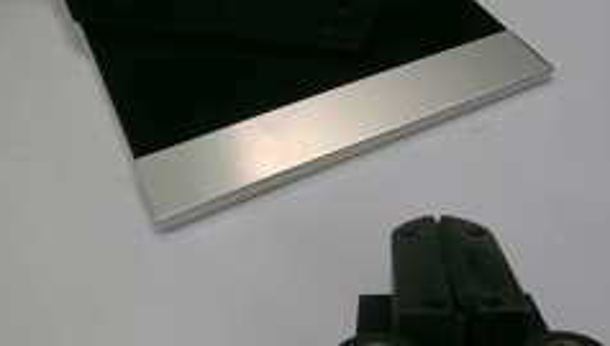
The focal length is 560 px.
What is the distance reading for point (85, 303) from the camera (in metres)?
0.18

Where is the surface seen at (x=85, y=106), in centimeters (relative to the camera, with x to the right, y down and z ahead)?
(-8.2, -2.5, 23.1)

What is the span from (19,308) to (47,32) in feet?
0.44

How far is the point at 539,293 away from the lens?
0.536 ft

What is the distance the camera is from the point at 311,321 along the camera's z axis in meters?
0.17

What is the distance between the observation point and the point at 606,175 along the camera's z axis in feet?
0.62

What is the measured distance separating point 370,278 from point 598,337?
0.235 ft

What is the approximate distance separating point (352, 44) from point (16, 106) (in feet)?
0.43

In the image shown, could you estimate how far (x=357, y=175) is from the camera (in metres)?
0.20

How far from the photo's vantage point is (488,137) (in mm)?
206

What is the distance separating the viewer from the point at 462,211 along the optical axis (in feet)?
0.61

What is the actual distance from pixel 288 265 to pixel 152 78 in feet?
0.33

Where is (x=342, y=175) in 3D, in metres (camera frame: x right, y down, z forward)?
(0.014, 0.001, 0.200)

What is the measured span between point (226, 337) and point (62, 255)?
6.2 cm

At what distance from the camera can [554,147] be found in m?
0.20

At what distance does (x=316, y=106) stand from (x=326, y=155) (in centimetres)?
2.5

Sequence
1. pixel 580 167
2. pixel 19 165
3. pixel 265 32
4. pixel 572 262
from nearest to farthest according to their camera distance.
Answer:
pixel 572 262, pixel 580 167, pixel 19 165, pixel 265 32

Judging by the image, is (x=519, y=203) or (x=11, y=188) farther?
(x=11, y=188)

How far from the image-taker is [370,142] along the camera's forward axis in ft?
0.68

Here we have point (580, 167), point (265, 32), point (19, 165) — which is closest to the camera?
point (580, 167)

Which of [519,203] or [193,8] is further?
[193,8]

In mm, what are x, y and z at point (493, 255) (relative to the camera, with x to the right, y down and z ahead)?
(31, 13, 88)

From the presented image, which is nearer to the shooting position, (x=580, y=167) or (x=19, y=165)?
(x=580, y=167)
